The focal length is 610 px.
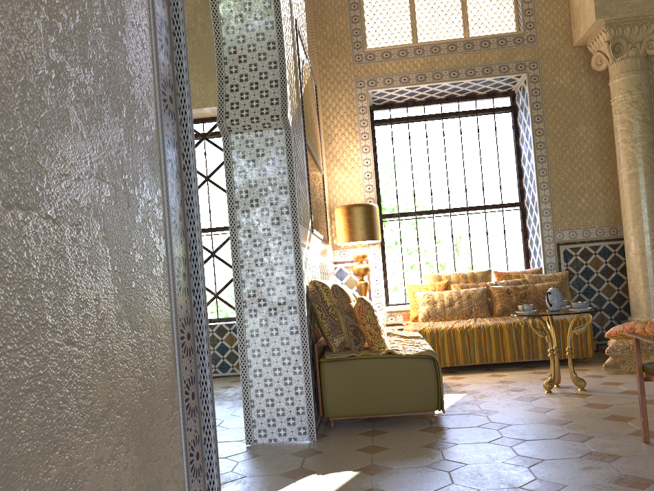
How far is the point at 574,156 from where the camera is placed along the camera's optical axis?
1076cm

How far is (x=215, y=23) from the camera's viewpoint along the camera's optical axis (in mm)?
6160

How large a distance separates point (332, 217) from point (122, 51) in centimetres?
905

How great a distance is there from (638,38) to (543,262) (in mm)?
3839

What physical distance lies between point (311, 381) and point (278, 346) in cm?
47

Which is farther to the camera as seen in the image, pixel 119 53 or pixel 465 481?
pixel 465 481

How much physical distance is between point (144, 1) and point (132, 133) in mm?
582

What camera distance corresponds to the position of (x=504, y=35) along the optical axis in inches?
432

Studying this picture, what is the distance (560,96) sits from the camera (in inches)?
427

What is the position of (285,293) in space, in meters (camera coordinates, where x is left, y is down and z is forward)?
(0.41, 0.47, 6.00)

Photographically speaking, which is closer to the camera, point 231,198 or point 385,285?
point 231,198

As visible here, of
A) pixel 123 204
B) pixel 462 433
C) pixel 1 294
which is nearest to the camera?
pixel 1 294

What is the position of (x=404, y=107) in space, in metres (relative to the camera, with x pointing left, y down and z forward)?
(-1.56, -2.77, 12.41)

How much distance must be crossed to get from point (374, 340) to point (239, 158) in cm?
233

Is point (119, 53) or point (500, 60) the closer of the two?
point (119, 53)

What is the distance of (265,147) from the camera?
6.11 m

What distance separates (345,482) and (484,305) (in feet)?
19.6

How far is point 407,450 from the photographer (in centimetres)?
533

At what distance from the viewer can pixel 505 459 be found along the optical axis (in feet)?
15.9

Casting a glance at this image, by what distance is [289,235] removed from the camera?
6035mm

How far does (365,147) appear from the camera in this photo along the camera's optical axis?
11.1 m

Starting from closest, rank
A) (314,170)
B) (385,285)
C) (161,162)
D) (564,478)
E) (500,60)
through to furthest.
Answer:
(161,162)
(564,478)
(314,170)
(500,60)
(385,285)

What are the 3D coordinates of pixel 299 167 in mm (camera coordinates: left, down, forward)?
(302, -860, 6802)
